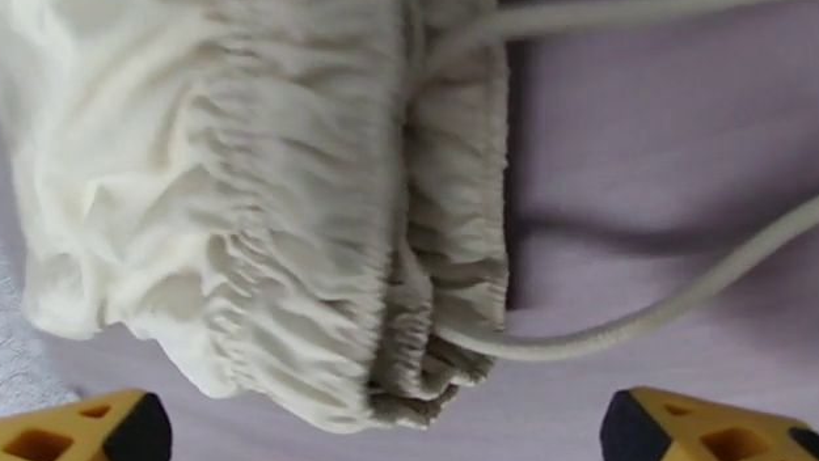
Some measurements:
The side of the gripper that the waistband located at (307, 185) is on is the left.
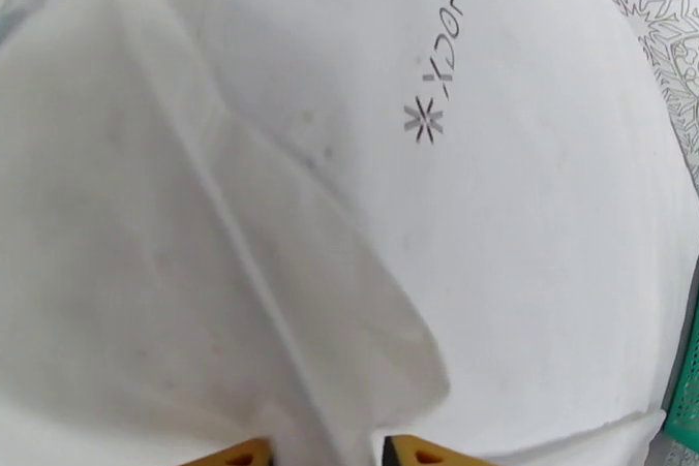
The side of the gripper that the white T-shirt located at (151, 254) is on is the left.
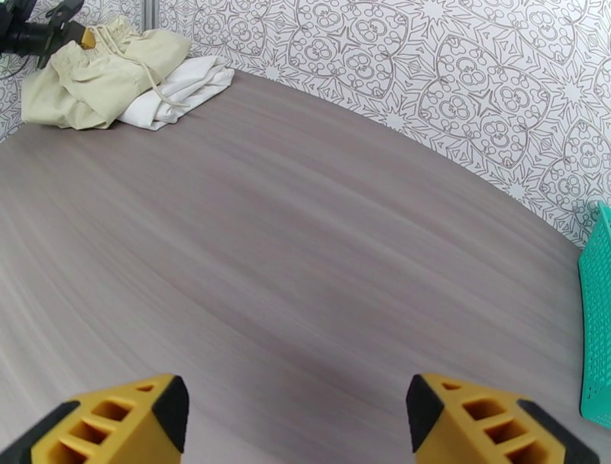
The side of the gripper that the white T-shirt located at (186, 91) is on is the left.
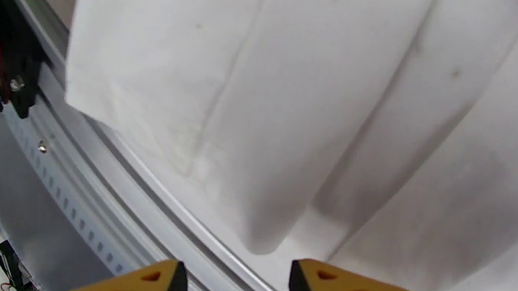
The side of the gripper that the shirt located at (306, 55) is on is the right.
